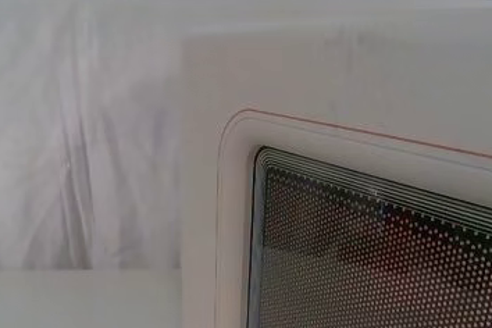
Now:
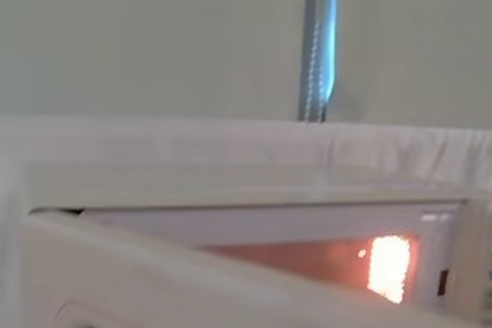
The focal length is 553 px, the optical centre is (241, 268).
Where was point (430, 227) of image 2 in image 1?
out of view
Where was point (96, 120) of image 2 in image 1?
out of view
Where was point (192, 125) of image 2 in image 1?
out of view
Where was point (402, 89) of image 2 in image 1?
out of view
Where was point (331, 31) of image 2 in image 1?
out of view
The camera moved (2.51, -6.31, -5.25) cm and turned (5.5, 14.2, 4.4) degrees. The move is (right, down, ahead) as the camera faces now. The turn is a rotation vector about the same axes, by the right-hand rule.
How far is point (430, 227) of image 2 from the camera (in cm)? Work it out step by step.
Match in image 1: out of view, so can't triangulate
Depth by eye ≈ 45.6 cm
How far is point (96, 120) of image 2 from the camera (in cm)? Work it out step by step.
Match in image 1: out of view, so can't triangulate
Depth by eye ≈ 67.3 cm
